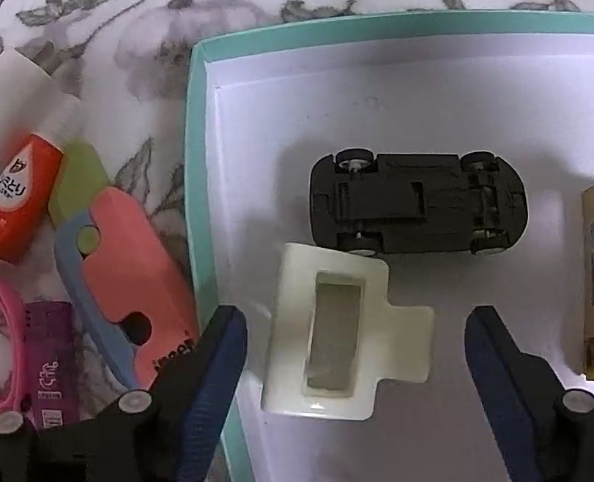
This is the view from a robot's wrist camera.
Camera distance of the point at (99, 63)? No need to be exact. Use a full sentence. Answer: In camera coordinates, the point at (99, 63) has a depth of 18cm.
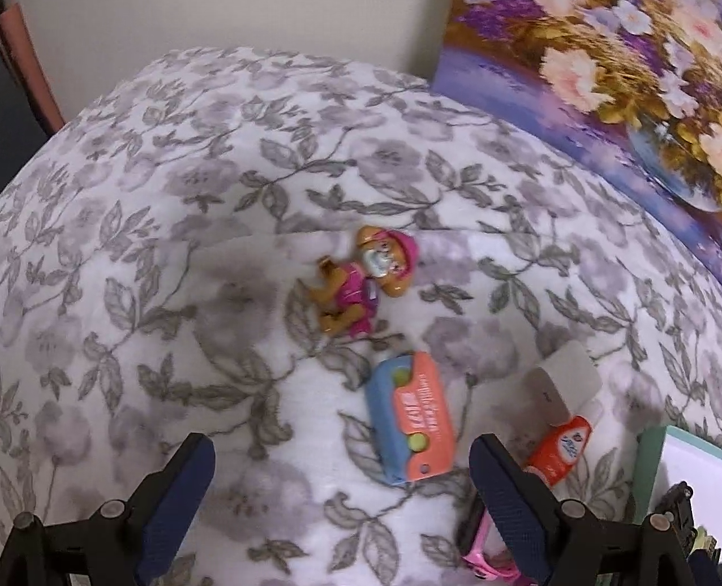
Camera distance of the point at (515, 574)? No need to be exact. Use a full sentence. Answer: In camera coordinates, the point at (515, 574) has a depth of 14cm.
